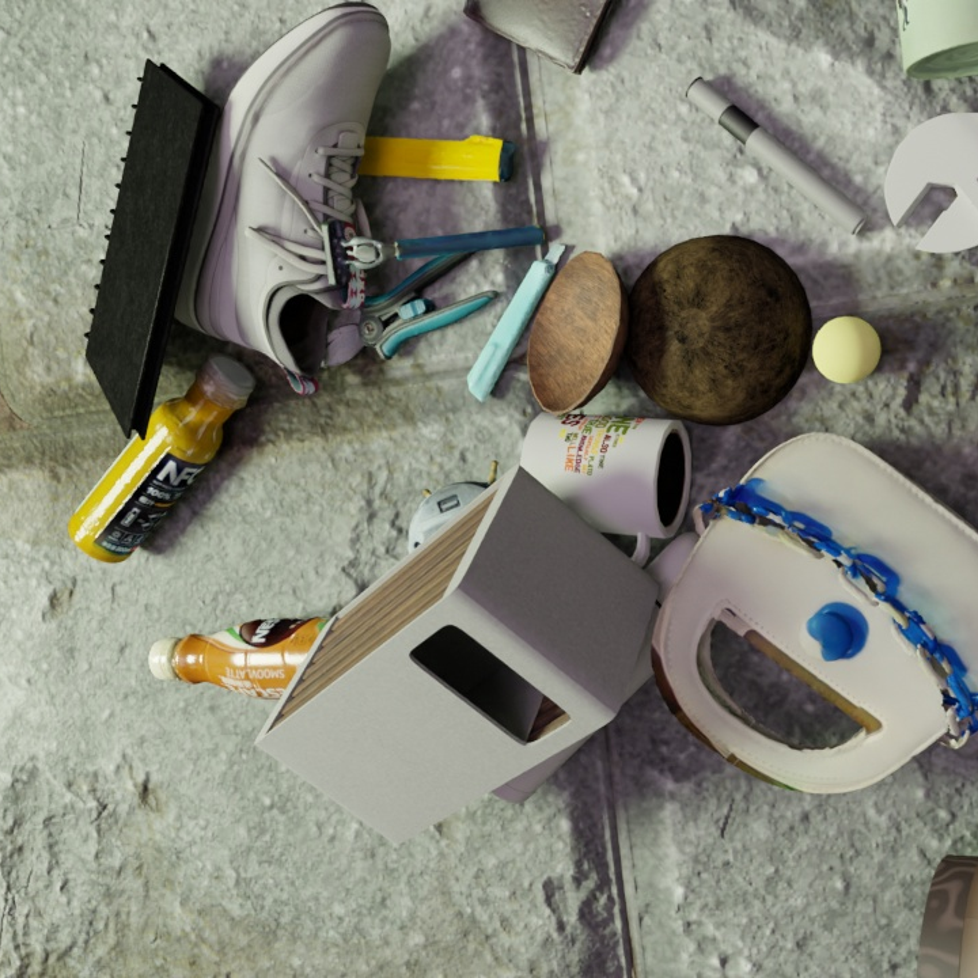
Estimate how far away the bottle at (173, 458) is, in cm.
93.4
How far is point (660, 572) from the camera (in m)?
0.794
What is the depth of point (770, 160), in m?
0.757
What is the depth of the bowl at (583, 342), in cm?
79.5
